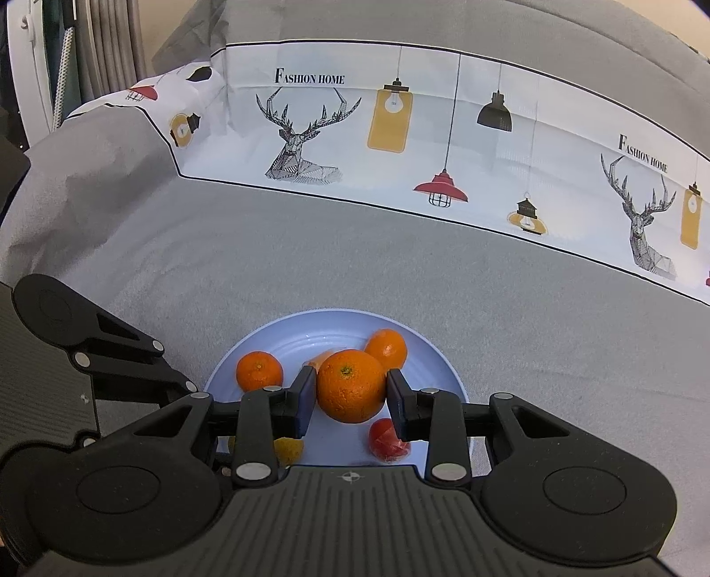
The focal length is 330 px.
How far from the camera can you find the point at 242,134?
0.549 metres

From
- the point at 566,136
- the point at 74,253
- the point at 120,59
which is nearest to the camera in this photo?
the point at 74,253

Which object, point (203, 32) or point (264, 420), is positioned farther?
point (203, 32)

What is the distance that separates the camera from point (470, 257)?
1.248 feet

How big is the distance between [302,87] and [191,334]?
18.23 inches

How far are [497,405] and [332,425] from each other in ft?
0.576

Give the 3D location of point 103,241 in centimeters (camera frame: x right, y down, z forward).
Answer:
(-35.8, -8.0, 37.2)

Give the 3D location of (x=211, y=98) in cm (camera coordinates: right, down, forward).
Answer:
(-26.6, -37.6, 50.4)

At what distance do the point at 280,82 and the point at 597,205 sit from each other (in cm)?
58.9

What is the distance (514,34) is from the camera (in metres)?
0.364

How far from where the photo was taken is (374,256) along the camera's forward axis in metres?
0.378

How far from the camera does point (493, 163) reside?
0.458 m

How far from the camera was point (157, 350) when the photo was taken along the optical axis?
0.149 m

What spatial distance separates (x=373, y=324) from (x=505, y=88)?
443 millimetres

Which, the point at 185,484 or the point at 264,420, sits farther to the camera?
the point at 264,420

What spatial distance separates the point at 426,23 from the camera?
15.63 inches

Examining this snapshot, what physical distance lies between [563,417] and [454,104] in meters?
0.465

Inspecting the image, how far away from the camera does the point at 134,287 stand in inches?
12.94

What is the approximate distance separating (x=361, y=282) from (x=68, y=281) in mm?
391

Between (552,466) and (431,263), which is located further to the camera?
(431,263)

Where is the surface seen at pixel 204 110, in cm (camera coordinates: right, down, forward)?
(-27.3, -34.5, 49.9)

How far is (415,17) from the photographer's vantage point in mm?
396

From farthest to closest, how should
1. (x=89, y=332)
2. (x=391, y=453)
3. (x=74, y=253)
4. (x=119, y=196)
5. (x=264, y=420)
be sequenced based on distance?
(x=119, y=196), (x=74, y=253), (x=391, y=453), (x=89, y=332), (x=264, y=420)
